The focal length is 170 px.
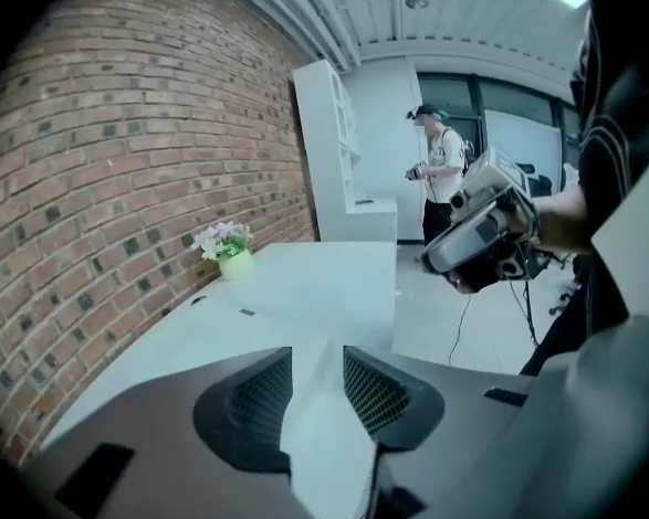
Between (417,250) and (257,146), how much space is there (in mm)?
2118

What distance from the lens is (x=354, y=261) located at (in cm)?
52.6

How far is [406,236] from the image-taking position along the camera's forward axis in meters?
2.213

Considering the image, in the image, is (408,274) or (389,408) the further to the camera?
(408,274)

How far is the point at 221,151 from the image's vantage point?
1.871 ft

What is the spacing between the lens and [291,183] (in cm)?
106.5

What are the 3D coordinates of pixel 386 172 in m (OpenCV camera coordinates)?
(0.790, -1.117, 1.936)

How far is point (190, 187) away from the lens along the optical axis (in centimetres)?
47.5

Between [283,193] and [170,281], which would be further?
[283,193]

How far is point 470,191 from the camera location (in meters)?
0.167

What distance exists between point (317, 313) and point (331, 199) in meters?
1.015

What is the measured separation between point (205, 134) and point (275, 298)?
69.1 centimetres

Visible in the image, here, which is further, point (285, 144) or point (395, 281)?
point (285, 144)

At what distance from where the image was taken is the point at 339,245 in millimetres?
665

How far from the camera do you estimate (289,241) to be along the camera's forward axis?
106.6cm

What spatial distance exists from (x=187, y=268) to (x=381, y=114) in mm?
2476

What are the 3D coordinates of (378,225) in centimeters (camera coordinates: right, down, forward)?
(38.6, -24.2, 114.9)
